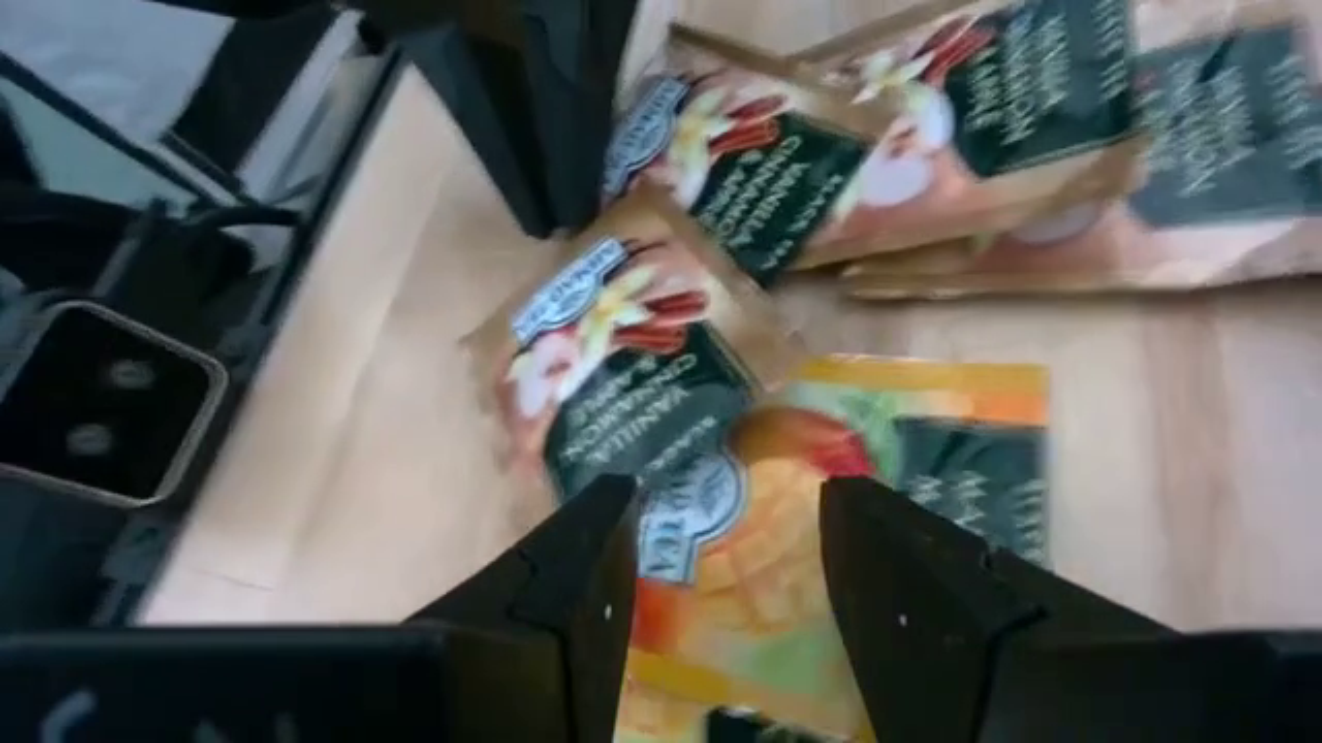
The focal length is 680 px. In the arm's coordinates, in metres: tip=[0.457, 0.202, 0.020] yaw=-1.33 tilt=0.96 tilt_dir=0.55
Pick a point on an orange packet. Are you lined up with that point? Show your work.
Orange packet: at (779, 539)
Going straight down, the gripper lands at: (748, 506)
Error right in the picture ≈ 0.005 m
Error up in the picture ≈ -0.006 m
Picture right, in the arm's axes = (cos(yaw), sin(yaw)) = (cos(-1.33), sin(-1.33)) = (0.238, -0.971)
Picture up, in the arm's axes = (-sin(yaw), cos(yaw)) = (0.971, 0.238)
Move = error right × picture right + error up × picture up = 0.005 × (0.238, -0.971) + (-0.006) × (0.971, 0.238) = (-0.005, -0.006) m
Goal = tip + move = (0.457, 0.202) + (-0.005, -0.006) = (0.452, 0.196) m
Distance to move = √((-0.005)² + (-0.006)²) = 0.008 m
Lined up (within 0.02 m)? 0.008 < 0.02, so yes
